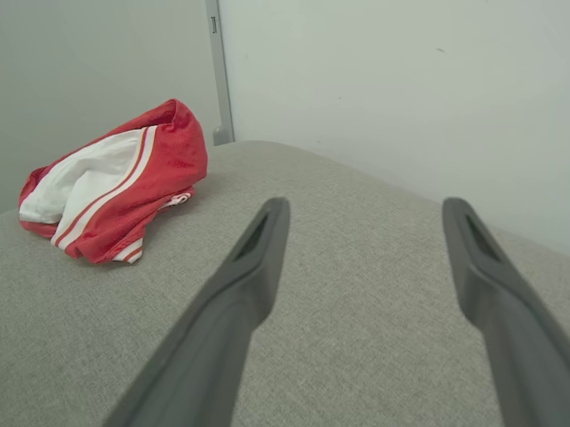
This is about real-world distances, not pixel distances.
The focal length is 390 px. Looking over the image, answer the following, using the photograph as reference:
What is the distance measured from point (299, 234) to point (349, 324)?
0.414ft

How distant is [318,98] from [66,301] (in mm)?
569

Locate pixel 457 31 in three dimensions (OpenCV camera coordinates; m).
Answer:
(0.242, -0.260, 0.499)

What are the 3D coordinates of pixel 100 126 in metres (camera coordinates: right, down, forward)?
(-0.382, -0.185, 0.881)

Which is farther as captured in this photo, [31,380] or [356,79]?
[356,79]

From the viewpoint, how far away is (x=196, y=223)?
1.397ft

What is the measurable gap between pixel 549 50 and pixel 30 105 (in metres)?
0.876

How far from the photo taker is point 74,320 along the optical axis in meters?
0.331

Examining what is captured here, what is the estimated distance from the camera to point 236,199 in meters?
0.467

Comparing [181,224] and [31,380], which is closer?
[31,380]

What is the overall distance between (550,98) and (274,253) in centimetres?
50.3

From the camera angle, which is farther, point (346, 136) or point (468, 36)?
point (346, 136)

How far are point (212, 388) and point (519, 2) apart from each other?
0.552m

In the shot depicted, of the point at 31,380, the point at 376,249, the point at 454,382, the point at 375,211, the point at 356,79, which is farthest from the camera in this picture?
the point at 356,79

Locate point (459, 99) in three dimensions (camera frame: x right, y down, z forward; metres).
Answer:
(0.258, -0.171, 0.530)

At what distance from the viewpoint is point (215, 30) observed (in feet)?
3.083

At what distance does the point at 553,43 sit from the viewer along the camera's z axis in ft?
1.336

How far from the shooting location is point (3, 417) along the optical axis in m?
0.276

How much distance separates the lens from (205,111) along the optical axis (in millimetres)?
1018

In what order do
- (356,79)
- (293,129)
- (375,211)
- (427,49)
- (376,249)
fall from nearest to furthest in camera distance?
1. (376,249)
2. (375,211)
3. (427,49)
4. (356,79)
5. (293,129)

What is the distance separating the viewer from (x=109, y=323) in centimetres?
32.3

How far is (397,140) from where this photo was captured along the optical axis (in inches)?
25.48
